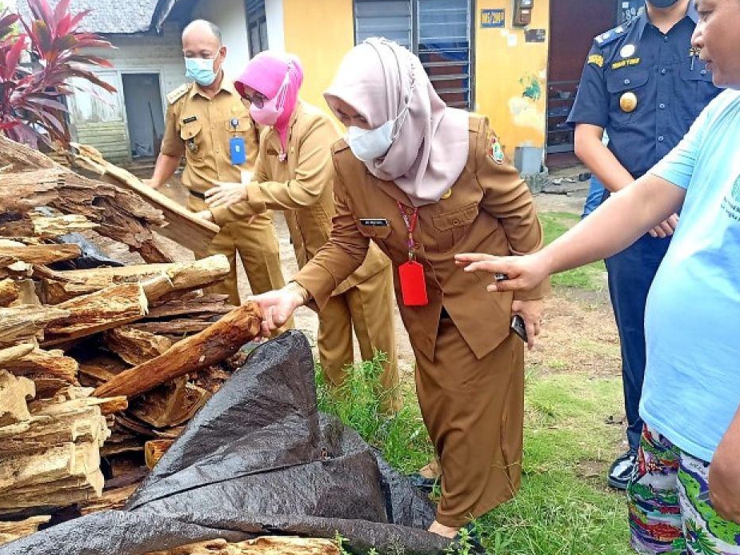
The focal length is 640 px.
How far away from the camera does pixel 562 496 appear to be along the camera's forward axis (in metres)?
2.48

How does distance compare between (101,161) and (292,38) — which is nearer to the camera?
(101,161)

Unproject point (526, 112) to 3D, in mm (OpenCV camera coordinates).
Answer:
(2316, -2452, 9529)

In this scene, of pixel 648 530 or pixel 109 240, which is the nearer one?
pixel 648 530

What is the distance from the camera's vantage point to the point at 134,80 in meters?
16.1

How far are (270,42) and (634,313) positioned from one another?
282 inches

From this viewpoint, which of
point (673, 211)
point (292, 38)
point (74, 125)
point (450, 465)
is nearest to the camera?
point (673, 211)

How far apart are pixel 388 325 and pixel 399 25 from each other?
6.50 meters

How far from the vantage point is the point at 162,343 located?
7.27 feet

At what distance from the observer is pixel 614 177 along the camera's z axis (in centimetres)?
252

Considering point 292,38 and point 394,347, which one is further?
point 292,38

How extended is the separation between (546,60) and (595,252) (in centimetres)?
867

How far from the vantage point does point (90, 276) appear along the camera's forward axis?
2.27m

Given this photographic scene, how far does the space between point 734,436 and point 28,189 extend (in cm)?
232

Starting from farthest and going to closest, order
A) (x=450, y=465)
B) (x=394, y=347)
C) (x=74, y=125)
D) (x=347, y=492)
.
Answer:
(x=74, y=125) > (x=394, y=347) > (x=450, y=465) > (x=347, y=492)

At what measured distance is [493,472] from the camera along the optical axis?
2.33 metres

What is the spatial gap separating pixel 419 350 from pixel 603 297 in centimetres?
349

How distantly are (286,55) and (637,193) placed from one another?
2.26m

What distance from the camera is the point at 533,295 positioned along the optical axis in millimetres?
2198

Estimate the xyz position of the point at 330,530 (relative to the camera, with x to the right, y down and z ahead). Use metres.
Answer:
(-0.10, 0.63, 1.59)

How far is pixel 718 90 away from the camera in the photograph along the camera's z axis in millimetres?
2514

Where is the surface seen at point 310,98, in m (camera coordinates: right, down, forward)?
(-0.79, -2.34, 8.25)

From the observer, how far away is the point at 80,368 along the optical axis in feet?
7.13
